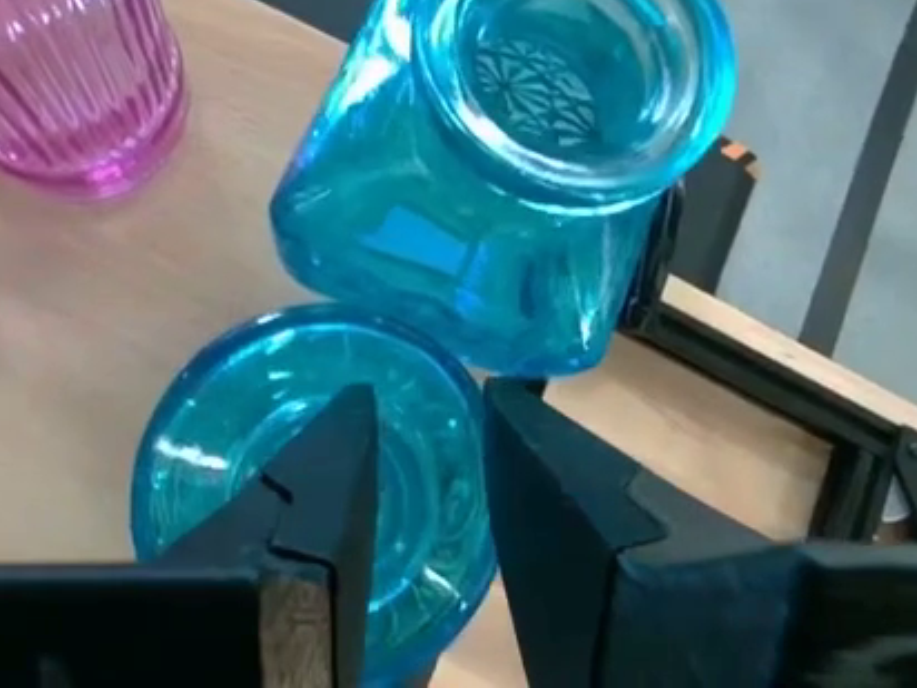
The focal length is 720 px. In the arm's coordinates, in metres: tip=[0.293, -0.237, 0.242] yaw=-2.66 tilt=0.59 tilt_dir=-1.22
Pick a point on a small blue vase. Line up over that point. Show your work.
Small blue vase: at (270, 372)
Where the gripper would land: (410, 415)
Error right in the picture ≈ -0.025 m
Error up in the picture ≈ 0.008 m
Picture right, in the arm's axes = (cos(yaw), sin(yaw)) = (cos(-2.66), sin(-2.66)) = (-0.886, -0.463)
Picture up, in the arm's axes = (-sin(yaw), cos(yaw)) = (0.463, -0.886)
Move = error right × picture right + error up × picture up = -0.025 × (-0.886, -0.463) + 0.008 × (0.463, -0.886) = (0.026, 0.004) m
Goal = tip + move = (0.293, -0.237) + (0.026, 0.004) = (0.319, -0.233) m
Length of the move = √(0.026² + 0.004²) = 0.026 m
Lined up before moving (within 0.02 m)? 0.026 ≥ 0.02, so no
